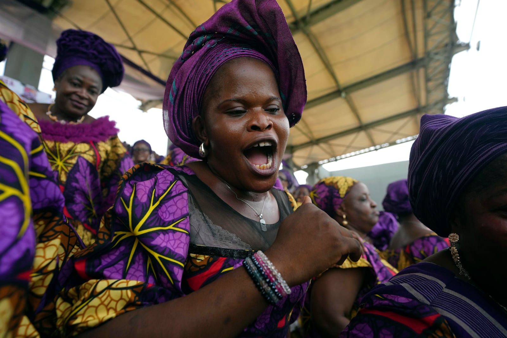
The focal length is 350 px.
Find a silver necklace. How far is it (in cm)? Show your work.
Pixel: (252, 207)
Opposite edges: (224, 182), (267, 229)
Size in pixels = √((267 − 224)² + (229 − 182)²) = 64 px
True size ≈ 15.2 cm
Distance from the camera = focal length × true size / size in pixels = 350 × 15.2 / 64 = 83.1 cm
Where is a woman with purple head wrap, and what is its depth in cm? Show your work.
Pixel: (81, 132)
Opposite edges: (80, 31), (88, 244)
Size in pixels = √((88 − 80)² + (244 − 31)²) = 213 px
True size ≈ 85.5 cm
Distance from the camera = focal length × true size / size in pixels = 350 × 85.5 / 213 = 140.5 cm
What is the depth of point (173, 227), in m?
0.681
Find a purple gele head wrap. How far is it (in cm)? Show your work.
Pixel: (88, 56)
Opposite edges: (56, 43), (124, 71)
Size in pixels = √((124 − 56)² + (71 − 43)²) = 74 px
True size ≈ 30.5 cm
Distance from the camera = focal length × true size / size in pixels = 350 × 30.5 / 74 = 144.3 cm
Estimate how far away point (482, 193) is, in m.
0.749
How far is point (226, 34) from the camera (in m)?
0.863
